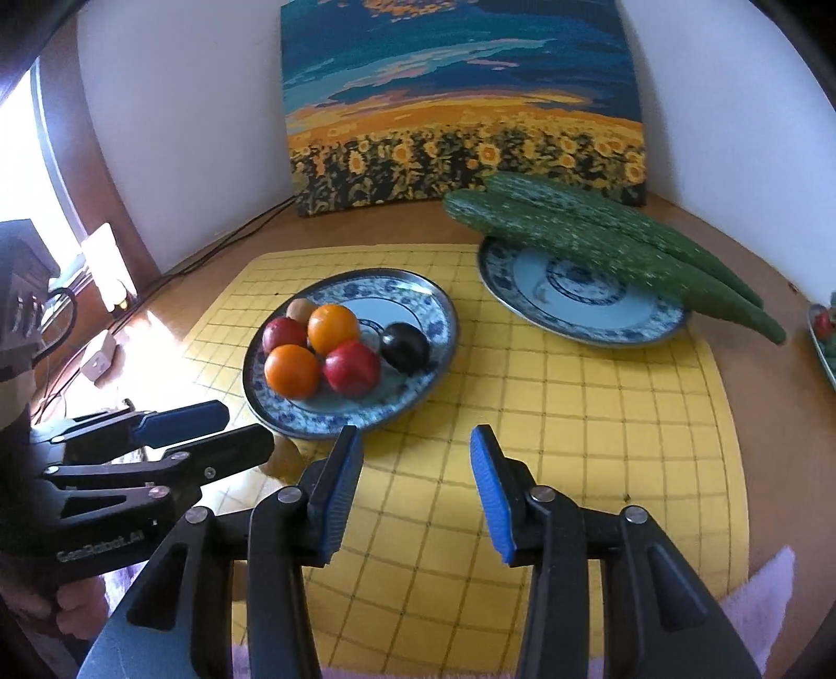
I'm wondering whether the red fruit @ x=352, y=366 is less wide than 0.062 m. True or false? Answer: true
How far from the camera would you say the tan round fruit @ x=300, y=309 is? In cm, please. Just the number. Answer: 21.1
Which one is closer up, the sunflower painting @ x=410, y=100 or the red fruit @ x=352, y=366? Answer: red fruit
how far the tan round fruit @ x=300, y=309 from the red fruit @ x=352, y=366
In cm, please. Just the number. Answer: 7.7
